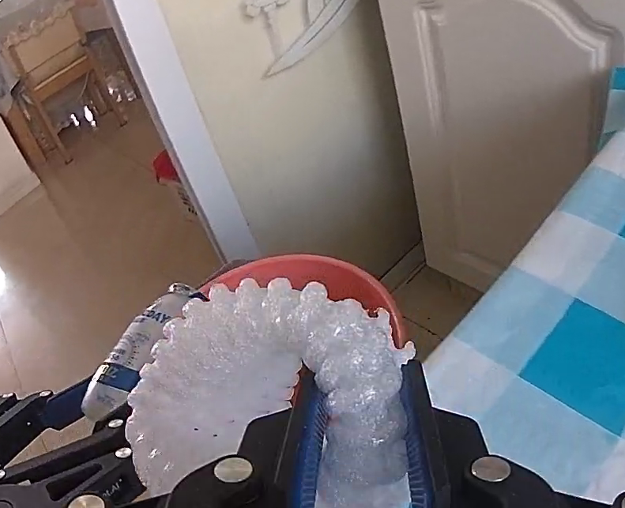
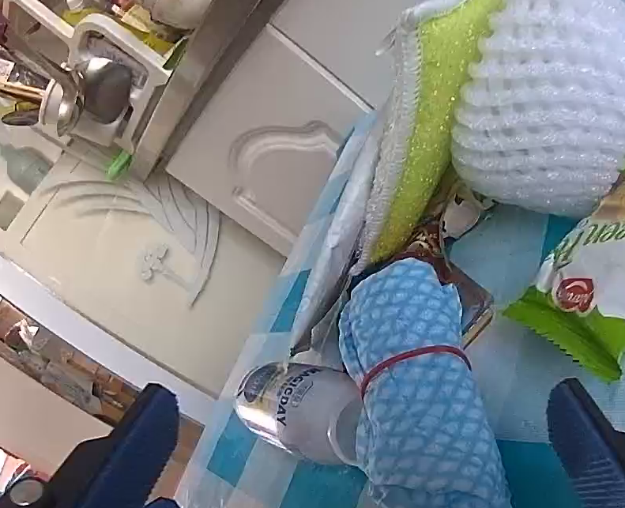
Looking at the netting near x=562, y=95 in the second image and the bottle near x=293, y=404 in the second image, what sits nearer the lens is the netting.
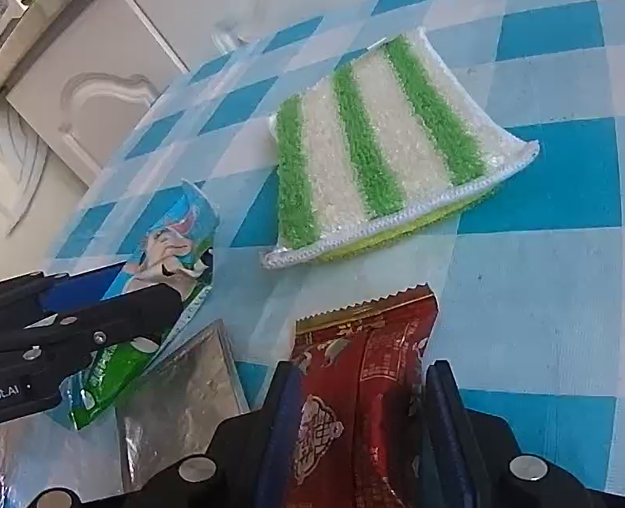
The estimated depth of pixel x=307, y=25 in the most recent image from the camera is 405 mm.
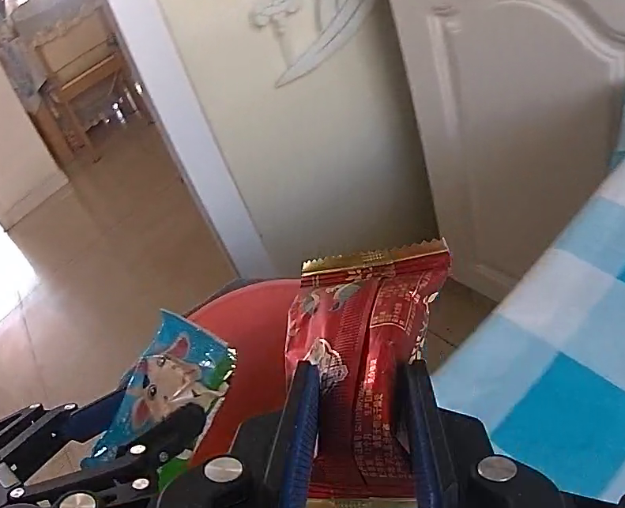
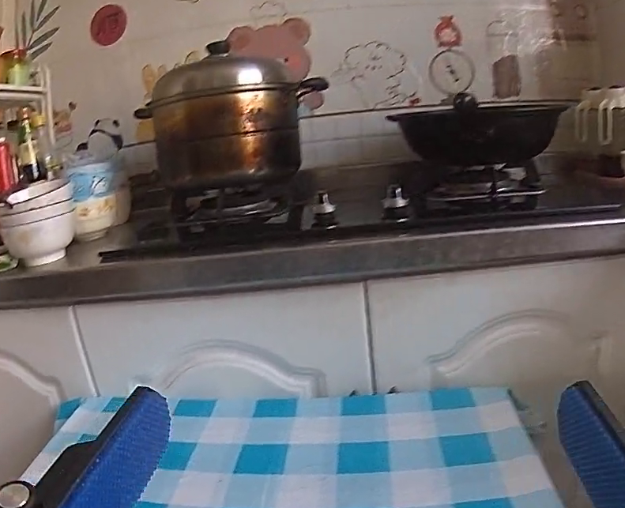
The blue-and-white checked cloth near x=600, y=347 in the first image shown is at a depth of 197 mm.
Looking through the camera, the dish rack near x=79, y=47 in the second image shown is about 585 mm away.
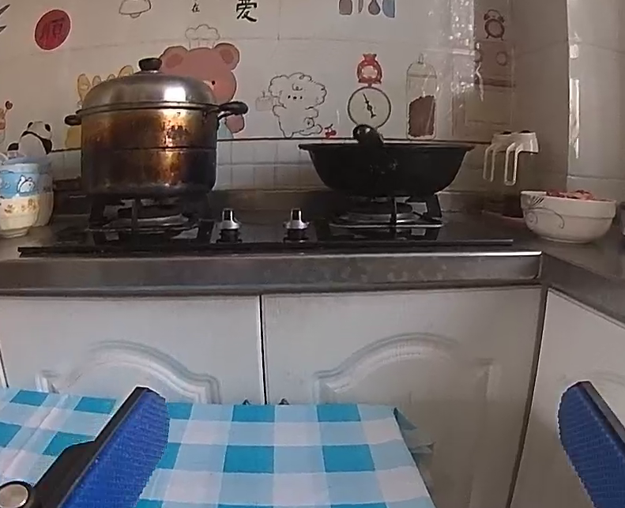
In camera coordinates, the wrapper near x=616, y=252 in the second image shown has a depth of 120 mm.
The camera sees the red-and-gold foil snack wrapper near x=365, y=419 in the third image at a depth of 114 mm.
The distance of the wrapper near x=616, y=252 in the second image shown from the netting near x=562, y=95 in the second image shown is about 50 mm.
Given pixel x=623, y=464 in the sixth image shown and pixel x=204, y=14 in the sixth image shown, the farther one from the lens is pixel x=204, y=14 in the sixth image shown.
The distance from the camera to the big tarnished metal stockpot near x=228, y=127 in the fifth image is 722 mm.
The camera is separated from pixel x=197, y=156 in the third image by 332 mm.
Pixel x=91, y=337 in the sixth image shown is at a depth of 627 mm.
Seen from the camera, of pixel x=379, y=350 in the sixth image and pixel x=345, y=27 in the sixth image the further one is pixel x=345, y=27 in the sixth image.
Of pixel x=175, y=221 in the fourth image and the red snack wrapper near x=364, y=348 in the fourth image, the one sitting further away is pixel x=175, y=221 in the fourth image.
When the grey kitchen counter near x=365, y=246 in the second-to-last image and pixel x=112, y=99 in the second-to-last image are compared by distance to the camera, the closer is the grey kitchen counter near x=365, y=246 in the second-to-last image.
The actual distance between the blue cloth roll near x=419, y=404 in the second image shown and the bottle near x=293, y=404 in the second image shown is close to 67 mm.
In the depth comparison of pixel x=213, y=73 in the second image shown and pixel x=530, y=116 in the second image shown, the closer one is pixel x=530, y=116 in the second image shown.
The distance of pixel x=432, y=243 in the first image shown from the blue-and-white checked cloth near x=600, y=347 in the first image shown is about 684 mm.
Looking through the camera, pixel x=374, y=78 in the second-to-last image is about 1033 mm away.
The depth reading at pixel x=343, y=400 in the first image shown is 107 mm.
